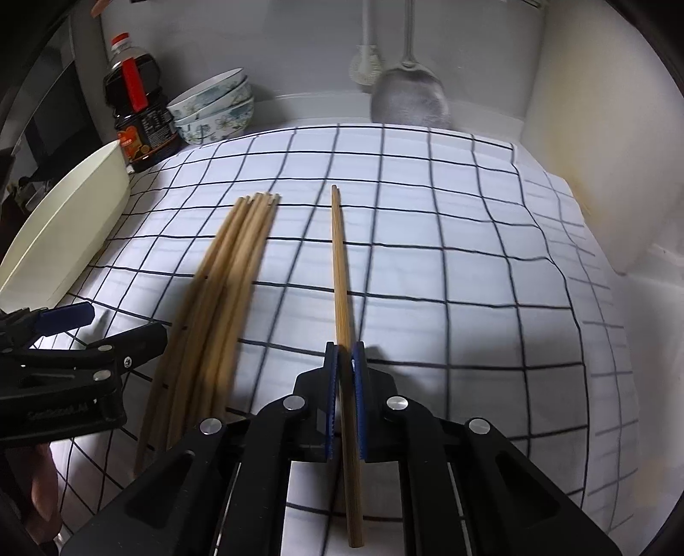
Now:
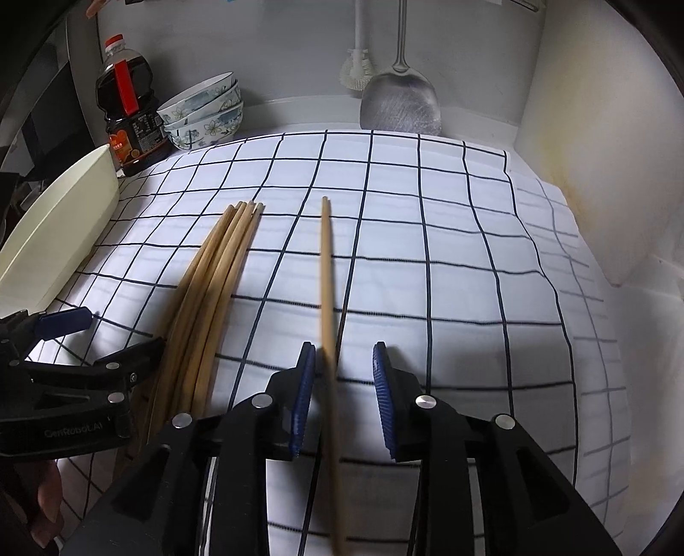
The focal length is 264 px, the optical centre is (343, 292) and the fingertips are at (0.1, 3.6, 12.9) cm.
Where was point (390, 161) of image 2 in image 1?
[402, 153]
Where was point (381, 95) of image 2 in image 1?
[391, 89]
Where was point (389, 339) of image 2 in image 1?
[409, 322]
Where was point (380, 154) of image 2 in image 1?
[392, 147]
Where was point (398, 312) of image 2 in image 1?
[416, 296]
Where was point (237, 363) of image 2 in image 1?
[260, 347]
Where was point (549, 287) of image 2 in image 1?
[558, 273]
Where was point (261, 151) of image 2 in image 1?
[275, 145]
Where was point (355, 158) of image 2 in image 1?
[368, 151]
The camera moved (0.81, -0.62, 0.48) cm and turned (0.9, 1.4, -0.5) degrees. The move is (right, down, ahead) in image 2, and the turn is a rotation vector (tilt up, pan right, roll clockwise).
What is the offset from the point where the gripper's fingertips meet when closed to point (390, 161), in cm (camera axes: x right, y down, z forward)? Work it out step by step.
Match in image 1: (402, 153)
Lens distortion: too large to triangulate
Depth ≈ 22.4 cm
Right of the camera ≈ 4.5 cm
Down from the camera ≈ -12.3 cm
Offset = (right, down, depth) - fingertips = (4.5, -12.3, 22.4) - (0.1, 3.6, 12.9) = (4.4, -15.9, 9.5) cm
Between the fingers? no
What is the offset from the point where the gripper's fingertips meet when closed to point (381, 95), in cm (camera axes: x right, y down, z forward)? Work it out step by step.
Match in image 1: (391, 89)
Lens distortion: too large to triangulate
Depth ≈ 22.4 cm
Right of the camera ≈ 4.2 cm
Down from the camera ≈ -21.2 cm
Offset = (right, down, depth) - fingertips = (4.2, -21.2, 22.4) - (0.1, 3.6, 12.9) = (4.1, -24.8, 9.5) cm
Between the fingers? no
